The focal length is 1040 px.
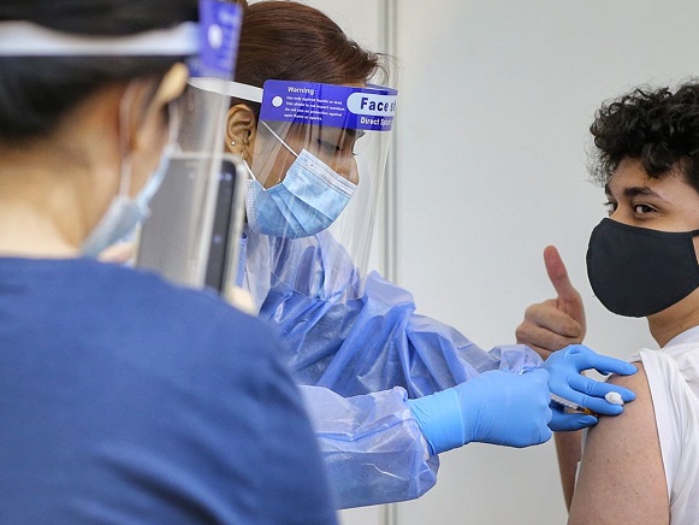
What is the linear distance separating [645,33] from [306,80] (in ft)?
4.90

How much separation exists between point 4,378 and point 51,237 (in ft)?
0.39

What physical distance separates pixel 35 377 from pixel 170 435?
8 centimetres

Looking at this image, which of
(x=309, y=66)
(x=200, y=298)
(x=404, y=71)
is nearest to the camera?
(x=200, y=298)

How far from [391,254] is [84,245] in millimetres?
1837

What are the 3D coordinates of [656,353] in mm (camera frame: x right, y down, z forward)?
(433, 128, 1464)

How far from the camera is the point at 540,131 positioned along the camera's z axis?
267 cm

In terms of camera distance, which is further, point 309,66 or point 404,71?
point 404,71

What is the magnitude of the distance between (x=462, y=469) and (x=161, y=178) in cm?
198

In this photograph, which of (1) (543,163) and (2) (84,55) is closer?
(2) (84,55)

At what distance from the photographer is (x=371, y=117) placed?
1.60 meters

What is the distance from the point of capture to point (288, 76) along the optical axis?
158cm

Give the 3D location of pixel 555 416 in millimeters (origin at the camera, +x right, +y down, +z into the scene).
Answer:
(308, 230, 1546)

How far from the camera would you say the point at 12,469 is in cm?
55

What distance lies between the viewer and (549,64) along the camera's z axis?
2661 millimetres

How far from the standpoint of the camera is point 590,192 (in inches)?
108

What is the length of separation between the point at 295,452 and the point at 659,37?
2.45m

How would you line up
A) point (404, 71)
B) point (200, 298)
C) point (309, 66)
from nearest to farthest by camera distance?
point (200, 298) → point (309, 66) → point (404, 71)

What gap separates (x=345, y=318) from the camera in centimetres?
179

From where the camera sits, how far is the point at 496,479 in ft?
8.77

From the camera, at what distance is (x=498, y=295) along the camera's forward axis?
8.66ft

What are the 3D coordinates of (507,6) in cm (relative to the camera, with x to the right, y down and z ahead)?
(39, -63, 261)

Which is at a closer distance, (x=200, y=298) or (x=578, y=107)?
(x=200, y=298)
